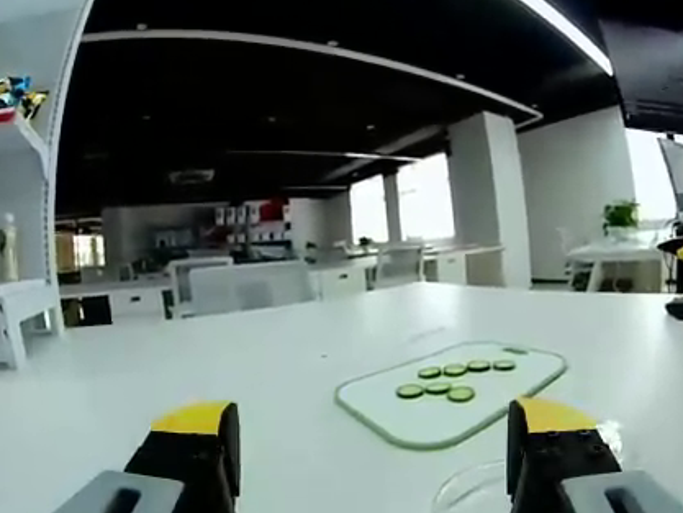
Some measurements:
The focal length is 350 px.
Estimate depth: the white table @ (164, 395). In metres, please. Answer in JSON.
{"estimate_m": 0.43}
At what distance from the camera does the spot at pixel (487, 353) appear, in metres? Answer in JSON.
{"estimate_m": 0.49}
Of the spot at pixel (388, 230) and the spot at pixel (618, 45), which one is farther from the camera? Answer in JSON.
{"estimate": "spot at pixel (388, 230)"}
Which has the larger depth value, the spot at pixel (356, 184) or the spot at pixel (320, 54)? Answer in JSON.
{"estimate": "spot at pixel (356, 184)"}
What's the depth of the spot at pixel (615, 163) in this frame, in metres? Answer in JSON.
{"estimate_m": 3.55}
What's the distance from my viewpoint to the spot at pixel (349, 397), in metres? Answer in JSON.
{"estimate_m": 0.40}
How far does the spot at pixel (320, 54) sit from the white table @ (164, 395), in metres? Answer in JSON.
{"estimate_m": 3.36}
